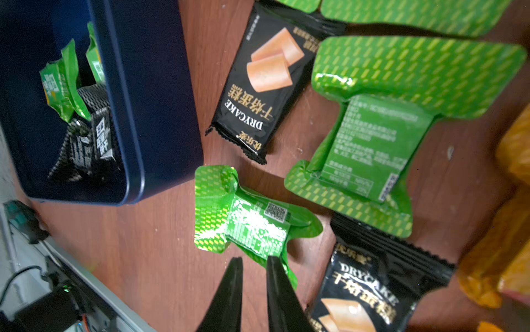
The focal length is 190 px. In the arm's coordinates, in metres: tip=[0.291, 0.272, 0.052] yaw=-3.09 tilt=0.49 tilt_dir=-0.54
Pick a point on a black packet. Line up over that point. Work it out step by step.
Black packet: at (249, 115)
Going straight down, the gripper lands at: (273, 246)
Offset right in the image ≈ -0.017 m
Offset up in the image ≈ 0.072 m
Image right, in the arm's axes = (cos(yaw), sin(yaw)) = (cos(-3.09), sin(-3.09)) = (-0.999, -0.052)
Image up, in the arm's axes = (-sin(yaw), cos(yaw)) = (0.052, -0.999)
Move = offset right * image right + offset up * image up = -0.017 * (-0.999, -0.052) + 0.072 * (0.052, -0.999) = (0.021, -0.071) m
Goal = tip + move = (0.291, 0.272) + (0.021, -0.071) = (0.312, 0.201) m
Length of the move = sqrt(0.021^2 + (-0.071)^2) = 0.074 m
Lined up before moving (within 0.02 m)? 0.074 >= 0.02, so no
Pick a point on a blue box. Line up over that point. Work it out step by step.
Blue box: at (138, 28)
Going straight down, the gripper lands at: (273, 246)
Offset right in the image ≈ -0.080 m
Offset up in the image ≈ 0.118 m
Image right, in the arm's axes = (cos(yaw), sin(yaw)) = (cos(-3.09), sin(-3.09)) = (-0.999, -0.052)
Image up, in the arm's axes = (-sin(yaw), cos(yaw)) = (0.052, -0.999)
Move = offset right * image right + offset up * image up = -0.080 * (-0.999, -0.052) + 0.118 * (0.052, -0.999) = (0.086, -0.114) m
Goal = tip + move = (0.291, 0.272) + (0.086, -0.114) = (0.377, 0.158) m
Length of the move = sqrt(0.086^2 + (-0.114)^2) = 0.143 m
Lined up before moving (within 0.02 m)? 0.143 >= 0.02, so no
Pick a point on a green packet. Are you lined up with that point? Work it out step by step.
Green packet: at (400, 83)
Going straight down, the gripper lands at: (273, 246)
Offset right in the image ≈ 0.053 m
Offset up in the image ≈ 0.084 m
Image right, in the arm's axes = (cos(yaw), sin(yaw)) = (cos(-3.09), sin(-3.09)) = (-0.999, -0.052)
Image up, in the arm's axes = (-sin(yaw), cos(yaw)) = (0.052, -0.999)
Move = offset right * image right + offset up * image up = 0.053 * (-0.999, -0.052) + 0.084 * (0.052, -0.999) = (-0.049, -0.087) m
Goal = tip + move = (0.291, 0.272) + (-0.049, -0.087) = (0.242, 0.185) m
Length of the move = sqrt((-0.049)^2 + (-0.087)^2) = 0.100 m
Lined up (within 0.02 m)? 0.100 >= 0.02, so no
